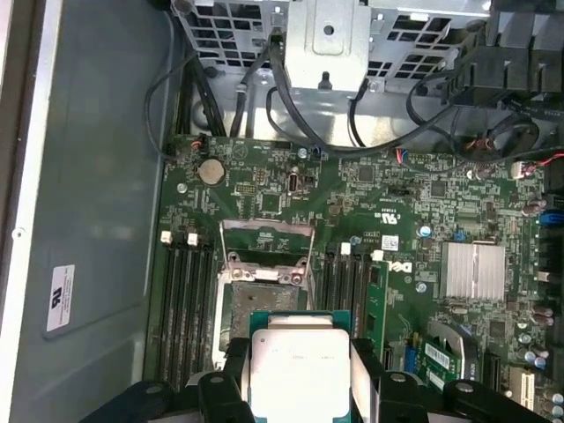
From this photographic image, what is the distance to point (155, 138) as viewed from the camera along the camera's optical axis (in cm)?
26.7

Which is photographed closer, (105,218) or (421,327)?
(105,218)

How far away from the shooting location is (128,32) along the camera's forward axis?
21.2cm

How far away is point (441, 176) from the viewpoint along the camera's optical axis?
0.28 m

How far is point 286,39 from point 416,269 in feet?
0.63

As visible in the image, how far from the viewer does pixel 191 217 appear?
0.918 ft

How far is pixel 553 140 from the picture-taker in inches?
10.85

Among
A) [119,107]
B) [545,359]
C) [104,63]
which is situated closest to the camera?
[104,63]

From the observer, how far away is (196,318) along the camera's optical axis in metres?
0.27

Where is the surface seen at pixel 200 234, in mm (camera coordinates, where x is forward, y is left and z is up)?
(278, 63, -15)

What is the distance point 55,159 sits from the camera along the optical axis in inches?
6.15

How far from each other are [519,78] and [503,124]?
0.06 metres

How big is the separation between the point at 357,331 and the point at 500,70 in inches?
7.91

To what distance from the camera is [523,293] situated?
27.0 cm

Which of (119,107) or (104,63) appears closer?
(104,63)

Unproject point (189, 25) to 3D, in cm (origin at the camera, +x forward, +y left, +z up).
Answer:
(23.9, 6.3, 13.1)

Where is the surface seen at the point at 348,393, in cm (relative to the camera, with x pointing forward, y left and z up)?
(15.3, -3.0, -7.8)

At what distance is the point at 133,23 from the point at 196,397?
8.65 inches

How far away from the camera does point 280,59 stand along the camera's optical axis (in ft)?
0.71

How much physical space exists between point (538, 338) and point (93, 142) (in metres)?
0.34

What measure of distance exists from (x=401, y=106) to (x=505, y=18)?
0.10 meters

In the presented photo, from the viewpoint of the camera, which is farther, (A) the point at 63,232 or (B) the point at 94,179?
(B) the point at 94,179

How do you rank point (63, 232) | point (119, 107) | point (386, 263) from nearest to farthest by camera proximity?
point (63, 232), point (119, 107), point (386, 263)
